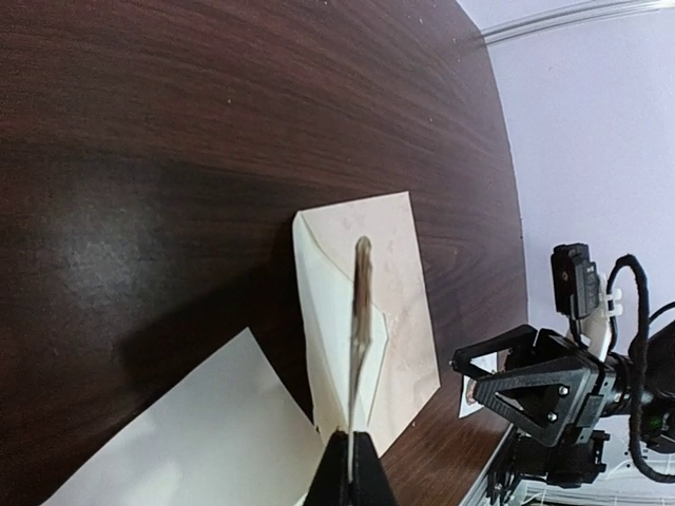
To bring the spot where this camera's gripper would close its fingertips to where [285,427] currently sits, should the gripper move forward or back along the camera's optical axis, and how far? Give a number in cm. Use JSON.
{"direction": "forward", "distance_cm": 6.1}

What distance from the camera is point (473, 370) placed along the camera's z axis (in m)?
0.272

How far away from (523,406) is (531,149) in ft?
1.806

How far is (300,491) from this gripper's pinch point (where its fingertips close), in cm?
9.2

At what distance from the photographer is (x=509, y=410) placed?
0.214 metres

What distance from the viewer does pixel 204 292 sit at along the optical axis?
5.13 inches

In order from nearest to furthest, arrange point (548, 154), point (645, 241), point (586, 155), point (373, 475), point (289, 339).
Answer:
point (373, 475) → point (289, 339) → point (645, 241) → point (586, 155) → point (548, 154)

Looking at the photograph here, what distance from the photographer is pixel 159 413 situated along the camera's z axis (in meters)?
0.109

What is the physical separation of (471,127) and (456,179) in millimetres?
119

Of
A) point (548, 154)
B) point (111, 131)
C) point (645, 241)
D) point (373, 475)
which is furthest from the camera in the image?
point (548, 154)

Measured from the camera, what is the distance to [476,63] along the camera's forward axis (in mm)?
479

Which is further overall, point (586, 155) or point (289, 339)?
point (586, 155)

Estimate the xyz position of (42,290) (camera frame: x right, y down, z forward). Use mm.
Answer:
(-95, 8, 83)

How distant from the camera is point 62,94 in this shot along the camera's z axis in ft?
0.283

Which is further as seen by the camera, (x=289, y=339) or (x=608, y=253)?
(x=608, y=253)

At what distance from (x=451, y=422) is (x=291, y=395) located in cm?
20.5

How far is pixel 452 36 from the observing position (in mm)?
409

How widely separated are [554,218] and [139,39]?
67.1cm

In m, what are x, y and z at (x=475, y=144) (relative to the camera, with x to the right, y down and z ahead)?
(0.160, -0.149, 0.408)

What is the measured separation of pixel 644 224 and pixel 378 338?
58.8 centimetres

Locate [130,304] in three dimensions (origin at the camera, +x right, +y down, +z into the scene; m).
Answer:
(-0.075, 0.014, 0.107)

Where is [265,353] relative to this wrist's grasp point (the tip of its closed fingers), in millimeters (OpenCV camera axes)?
(-37, -13, 58)

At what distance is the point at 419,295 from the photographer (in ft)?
0.852

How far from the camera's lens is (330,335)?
7.02 inches

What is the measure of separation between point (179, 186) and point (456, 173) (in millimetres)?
287

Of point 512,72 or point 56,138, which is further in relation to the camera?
point 512,72

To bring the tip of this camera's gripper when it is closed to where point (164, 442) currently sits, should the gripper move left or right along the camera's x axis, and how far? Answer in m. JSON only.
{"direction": "left", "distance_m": 0.069}
